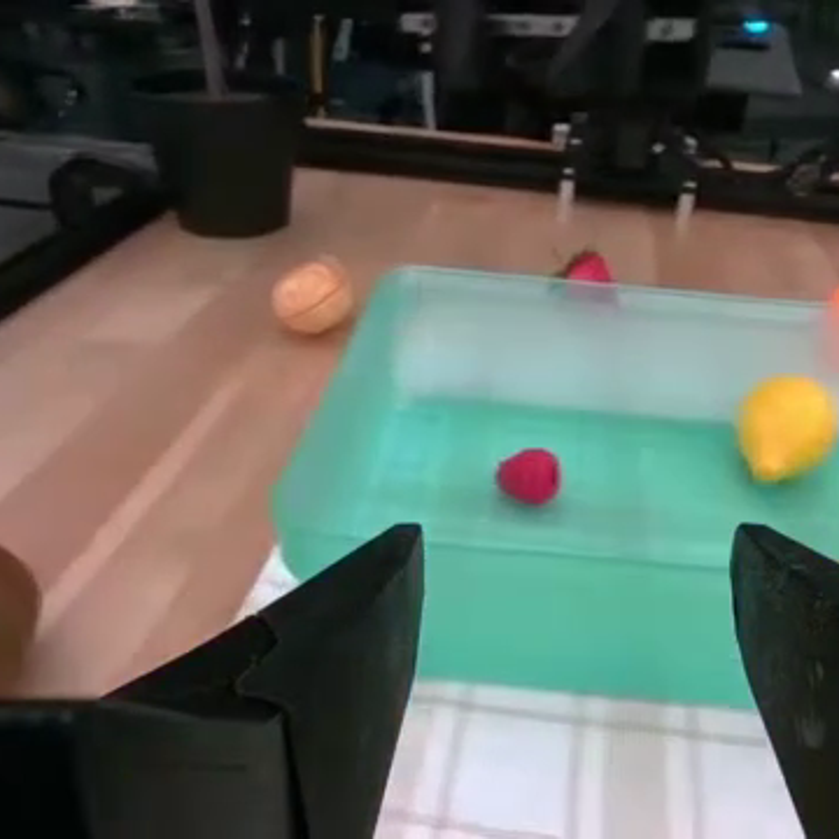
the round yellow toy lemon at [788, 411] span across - 45 mm.
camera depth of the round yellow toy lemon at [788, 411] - 331 mm.
